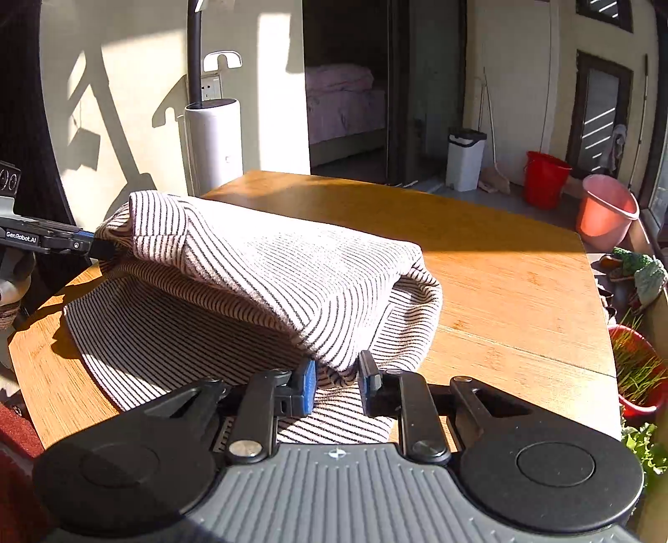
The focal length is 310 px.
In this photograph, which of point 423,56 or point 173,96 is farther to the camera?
point 423,56

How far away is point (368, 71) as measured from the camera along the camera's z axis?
1.815 meters

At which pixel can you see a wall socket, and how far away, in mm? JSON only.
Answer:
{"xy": [211, 88], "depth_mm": 610}

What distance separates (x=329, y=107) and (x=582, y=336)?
1.948m

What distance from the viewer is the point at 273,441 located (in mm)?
61

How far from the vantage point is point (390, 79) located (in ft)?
4.436

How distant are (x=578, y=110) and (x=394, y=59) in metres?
1.352

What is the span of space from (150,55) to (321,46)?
4.436ft

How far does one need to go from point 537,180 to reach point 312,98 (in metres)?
1.484

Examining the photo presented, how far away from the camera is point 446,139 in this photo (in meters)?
1.972

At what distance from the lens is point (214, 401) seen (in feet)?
0.245

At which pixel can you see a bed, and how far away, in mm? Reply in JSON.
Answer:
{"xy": [342, 105], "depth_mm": 1814}

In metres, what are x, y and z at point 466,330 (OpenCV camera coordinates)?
(0.097, 0.035, 0.221)

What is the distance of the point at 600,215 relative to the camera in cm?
119.5

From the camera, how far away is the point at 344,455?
57 millimetres

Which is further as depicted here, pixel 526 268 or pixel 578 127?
pixel 578 127

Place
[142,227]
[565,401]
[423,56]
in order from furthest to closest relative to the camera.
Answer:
[423,56]
[565,401]
[142,227]

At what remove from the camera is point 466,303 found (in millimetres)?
244

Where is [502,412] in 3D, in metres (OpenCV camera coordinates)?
(0.045, 0.034, 0.071)
